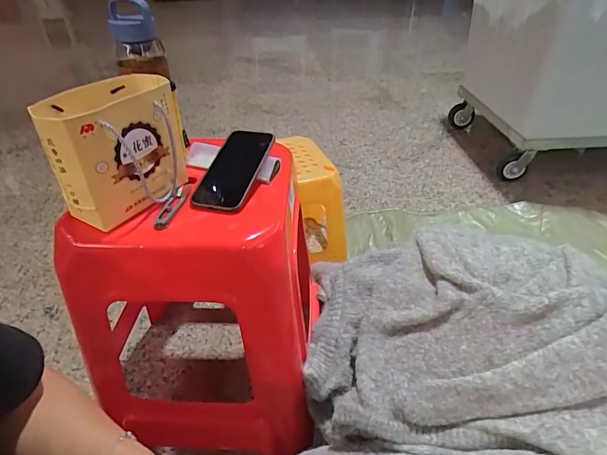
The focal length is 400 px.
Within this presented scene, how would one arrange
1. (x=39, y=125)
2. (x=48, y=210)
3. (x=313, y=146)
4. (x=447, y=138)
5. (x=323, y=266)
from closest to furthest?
(x=39, y=125) < (x=323, y=266) < (x=313, y=146) < (x=48, y=210) < (x=447, y=138)

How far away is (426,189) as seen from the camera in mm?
1387

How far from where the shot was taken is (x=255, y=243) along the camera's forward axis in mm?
498

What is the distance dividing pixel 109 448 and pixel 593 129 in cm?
167.3

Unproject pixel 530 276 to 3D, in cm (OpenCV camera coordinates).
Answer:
(36.0, 7.7, 63.9)

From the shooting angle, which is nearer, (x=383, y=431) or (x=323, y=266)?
(x=383, y=431)

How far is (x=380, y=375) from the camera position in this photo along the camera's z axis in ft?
1.966

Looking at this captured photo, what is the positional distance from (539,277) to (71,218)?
69.0 centimetres

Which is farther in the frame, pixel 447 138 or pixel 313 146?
pixel 447 138

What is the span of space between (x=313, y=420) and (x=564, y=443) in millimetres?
351

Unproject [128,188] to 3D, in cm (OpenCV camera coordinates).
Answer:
(-21.6, -4.9, 49.4)

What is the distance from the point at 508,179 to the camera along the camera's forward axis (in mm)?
1407

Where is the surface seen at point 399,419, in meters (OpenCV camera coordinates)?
(0.136, 0.272, 0.573)

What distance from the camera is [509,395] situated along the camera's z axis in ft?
1.796

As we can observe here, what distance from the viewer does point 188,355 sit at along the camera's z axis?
917 mm

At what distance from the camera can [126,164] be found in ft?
1.564

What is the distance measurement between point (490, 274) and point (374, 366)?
0.783ft

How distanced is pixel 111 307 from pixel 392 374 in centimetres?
40.9

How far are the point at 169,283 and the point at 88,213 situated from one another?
0.419 ft

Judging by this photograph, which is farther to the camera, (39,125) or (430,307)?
(430,307)

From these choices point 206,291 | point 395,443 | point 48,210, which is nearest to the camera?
point 206,291

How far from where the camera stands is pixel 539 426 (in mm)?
536

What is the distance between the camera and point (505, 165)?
1368mm
